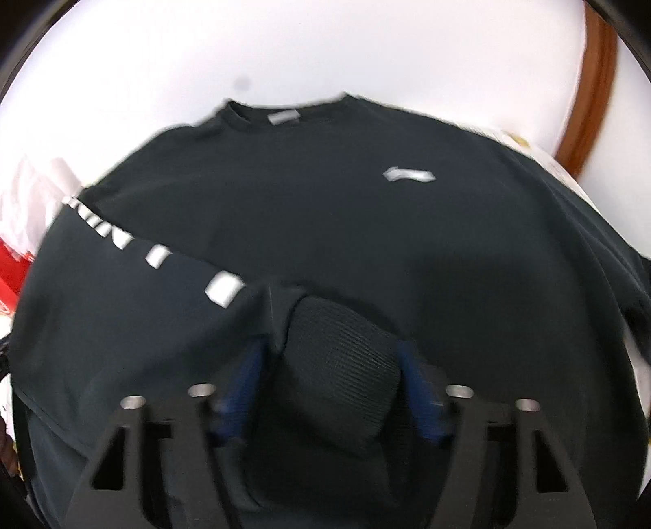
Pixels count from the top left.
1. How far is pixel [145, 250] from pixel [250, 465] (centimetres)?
16.5 cm
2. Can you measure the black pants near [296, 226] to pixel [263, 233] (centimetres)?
can't see any black pants
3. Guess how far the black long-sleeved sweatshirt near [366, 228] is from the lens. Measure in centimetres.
17.0 cm
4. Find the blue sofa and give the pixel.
not in view
